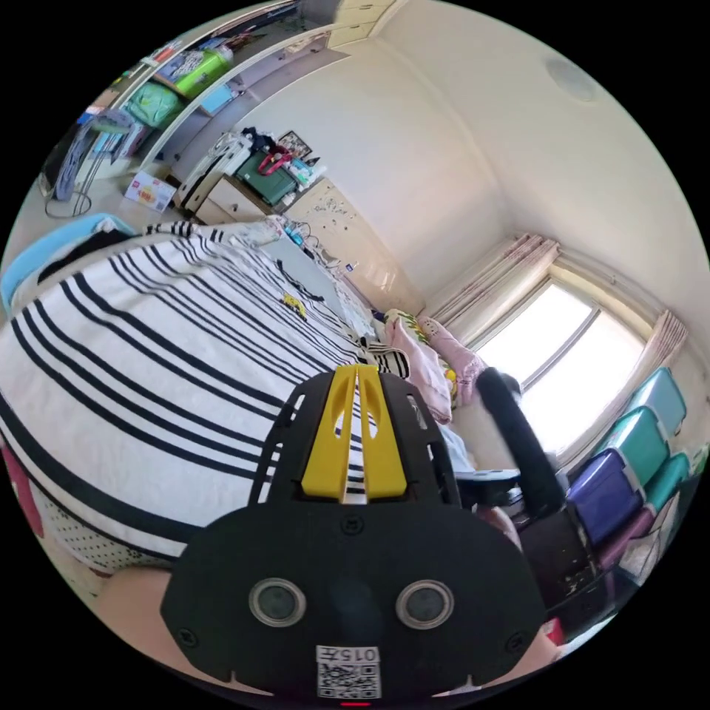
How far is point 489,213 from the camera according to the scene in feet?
5.955

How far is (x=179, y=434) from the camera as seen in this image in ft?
0.380

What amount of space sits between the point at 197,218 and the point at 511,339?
299.2cm

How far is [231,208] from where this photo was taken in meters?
1.071

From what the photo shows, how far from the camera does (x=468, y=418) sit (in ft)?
5.399

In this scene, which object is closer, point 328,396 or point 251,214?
point 328,396

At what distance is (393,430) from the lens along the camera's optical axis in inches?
3.20

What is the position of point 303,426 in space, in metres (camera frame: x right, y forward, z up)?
(-0.022, 0.081, -0.026)

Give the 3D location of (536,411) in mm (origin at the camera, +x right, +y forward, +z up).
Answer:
(1607, 1410, -437)

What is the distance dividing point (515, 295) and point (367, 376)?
2297 mm

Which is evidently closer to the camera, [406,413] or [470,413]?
[406,413]

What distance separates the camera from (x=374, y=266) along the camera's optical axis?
205.3 centimetres

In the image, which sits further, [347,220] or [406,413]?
[347,220]

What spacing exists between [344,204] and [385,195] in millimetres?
434

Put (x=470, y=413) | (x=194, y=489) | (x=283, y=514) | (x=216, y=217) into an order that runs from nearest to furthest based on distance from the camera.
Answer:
(x=283, y=514) < (x=194, y=489) < (x=216, y=217) < (x=470, y=413)

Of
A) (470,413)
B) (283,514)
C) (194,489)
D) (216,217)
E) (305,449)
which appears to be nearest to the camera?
(283,514)

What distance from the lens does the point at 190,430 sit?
126 mm

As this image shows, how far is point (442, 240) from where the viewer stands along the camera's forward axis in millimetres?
2005

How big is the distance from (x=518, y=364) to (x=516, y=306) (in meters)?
0.606

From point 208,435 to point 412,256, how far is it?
2420 mm

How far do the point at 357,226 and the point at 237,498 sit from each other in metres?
2.190

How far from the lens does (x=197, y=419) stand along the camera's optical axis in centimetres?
13.7

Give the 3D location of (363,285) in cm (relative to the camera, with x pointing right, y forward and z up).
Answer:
(7.0, 212.9, 82.7)
